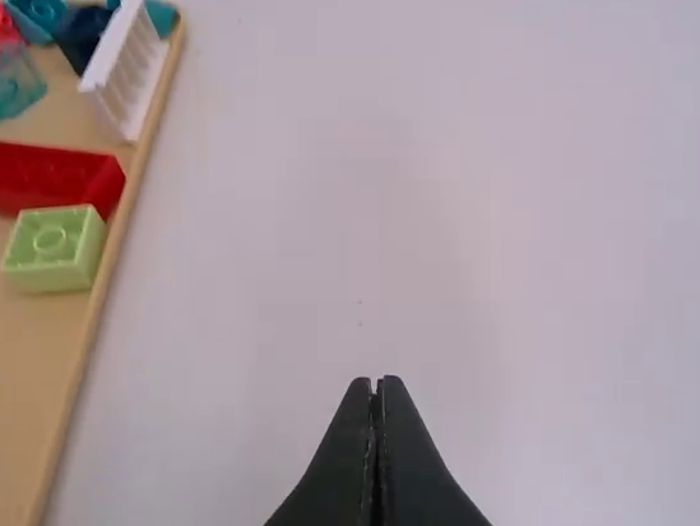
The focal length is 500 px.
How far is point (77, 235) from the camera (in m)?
0.219
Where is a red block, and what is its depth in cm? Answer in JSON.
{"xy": [17, 175], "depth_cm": 23.3}
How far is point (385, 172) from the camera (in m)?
0.264
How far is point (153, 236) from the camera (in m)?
0.239
